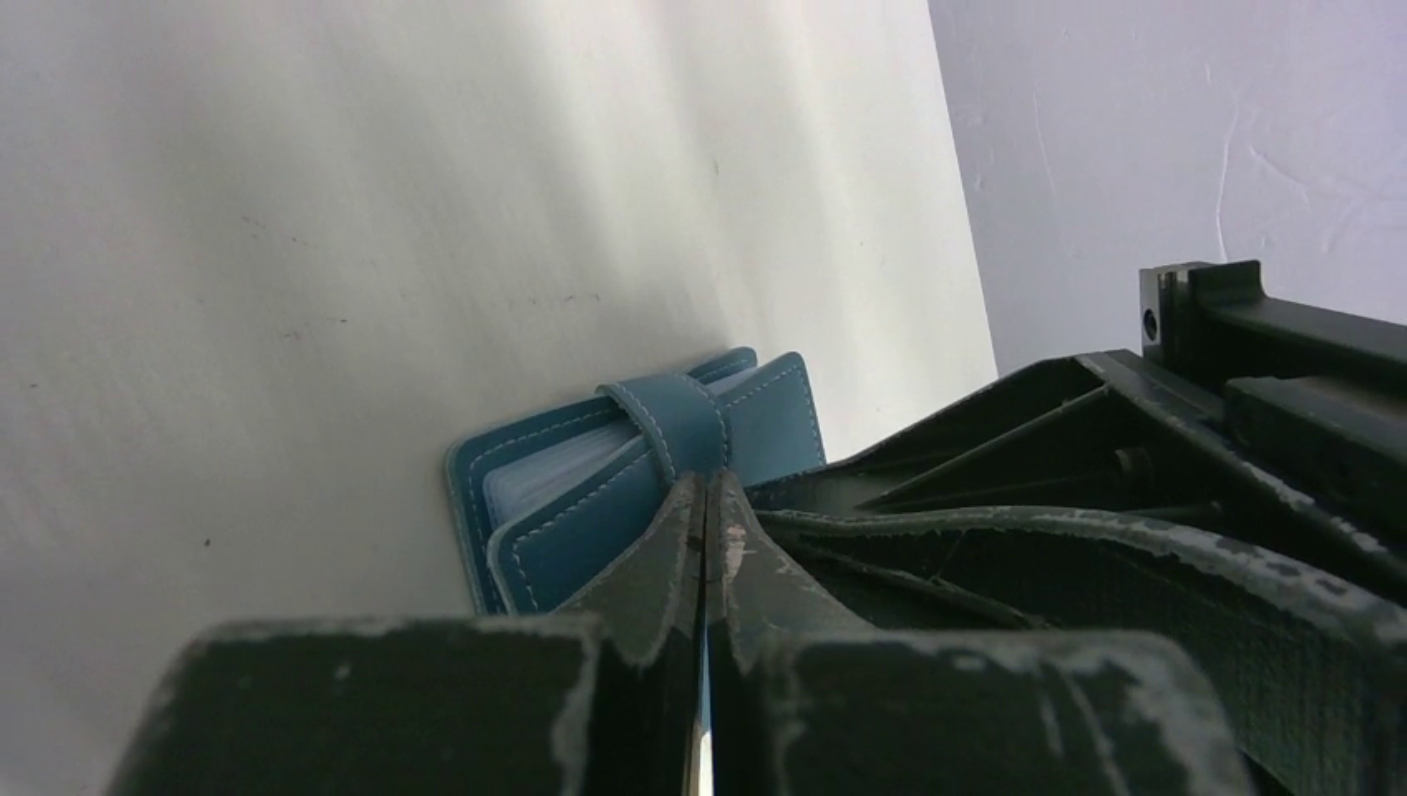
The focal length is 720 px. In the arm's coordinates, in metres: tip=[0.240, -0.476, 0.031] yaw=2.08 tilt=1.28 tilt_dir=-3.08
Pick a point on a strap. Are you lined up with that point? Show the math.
Strap: pixel (666, 402)
Where the gripper would land if it went straight down: (705, 489)
Gap right in the image: about -0.005 m
Gap up in the image: about 0.019 m
Image right, in the arm's axes = (cos(yaw), sin(yaw)) = (cos(2.08), sin(2.08)) = (-0.487, 0.873)
Image up, in the arm's axes = (-sin(yaw), cos(yaw)) = (-0.873, -0.487)
Move = gap right * image right + gap up * image up = -0.005 * (-0.487, 0.873) + 0.019 * (-0.873, -0.487) = (-0.014, -0.014) m
New position = tip + move = (0.240, -0.476) + (-0.014, -0.014) = (0.226, -0.490) m
Distance to move = sqrt((-0.014)^2 + (-0.014)^2) = 0.01980 m
Lined up (within 0.02 m)? 0.01980 < 0.02, so yes
